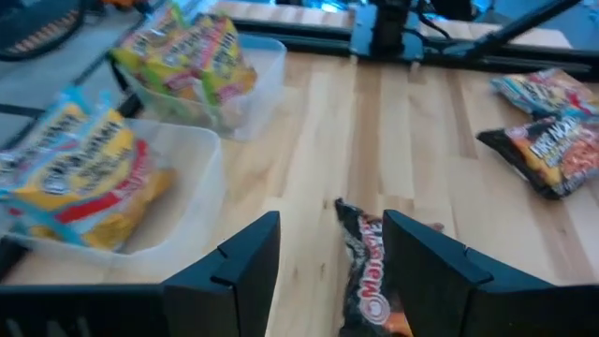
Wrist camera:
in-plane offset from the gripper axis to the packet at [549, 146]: right 0.28m; down 0.04m
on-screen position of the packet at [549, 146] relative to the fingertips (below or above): above
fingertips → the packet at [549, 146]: 0.38m
